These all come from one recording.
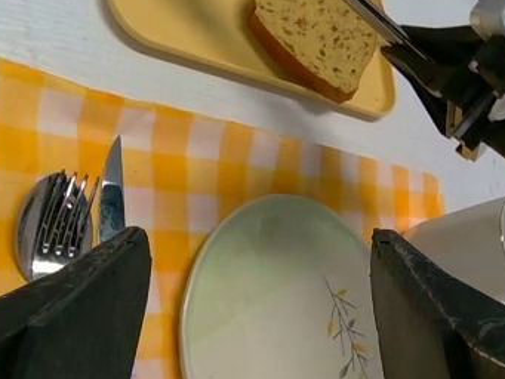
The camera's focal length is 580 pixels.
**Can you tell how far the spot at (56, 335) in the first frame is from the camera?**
It's about 8.9 cm away.

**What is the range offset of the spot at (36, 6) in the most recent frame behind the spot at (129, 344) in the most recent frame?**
Estimated 22.9 cm.

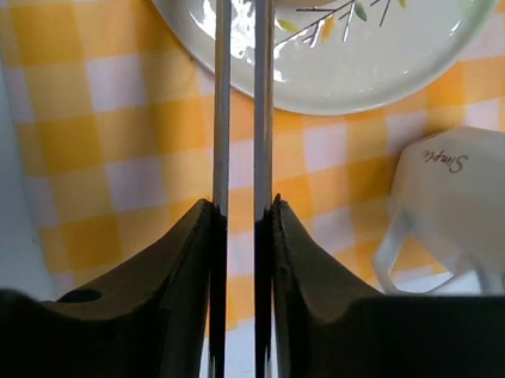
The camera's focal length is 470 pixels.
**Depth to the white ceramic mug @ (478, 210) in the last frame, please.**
About 19.6 cm from the camera.

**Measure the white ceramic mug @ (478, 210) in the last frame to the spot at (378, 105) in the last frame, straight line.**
About 8.3 cm apart.

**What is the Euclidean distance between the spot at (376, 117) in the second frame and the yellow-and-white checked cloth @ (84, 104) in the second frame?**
The distance is about 15.6 cm.

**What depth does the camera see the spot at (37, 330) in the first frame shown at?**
The spot at (37, 330) in the first frame shown sits about 8.3 cm away.

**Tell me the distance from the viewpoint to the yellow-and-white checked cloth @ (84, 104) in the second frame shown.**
Close to 22.2 cm.

